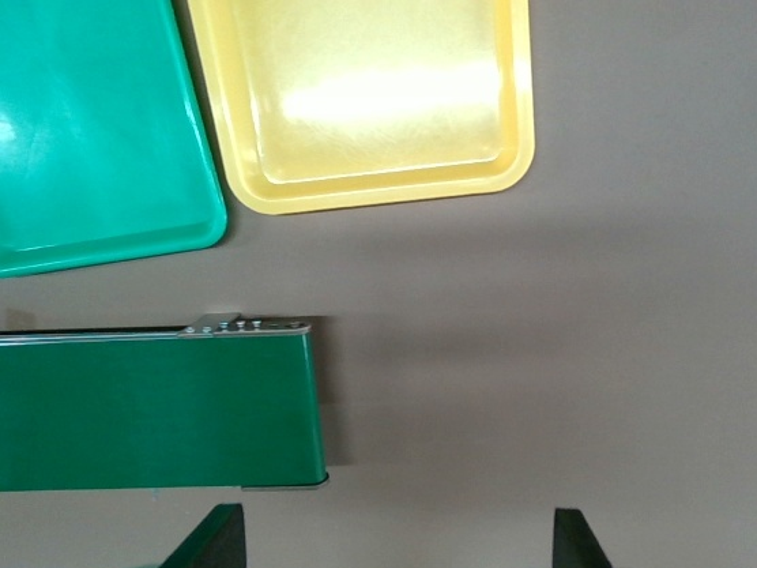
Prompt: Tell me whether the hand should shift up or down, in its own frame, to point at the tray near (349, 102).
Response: up

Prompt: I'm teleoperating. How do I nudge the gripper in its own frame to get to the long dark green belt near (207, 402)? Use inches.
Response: 7.7 inches left; 1.7 inches down; 12.2 inches forward

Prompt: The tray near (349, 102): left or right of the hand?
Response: left

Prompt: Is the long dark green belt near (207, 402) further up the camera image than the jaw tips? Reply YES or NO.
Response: YES

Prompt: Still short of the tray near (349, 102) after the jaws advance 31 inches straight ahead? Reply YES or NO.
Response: NO

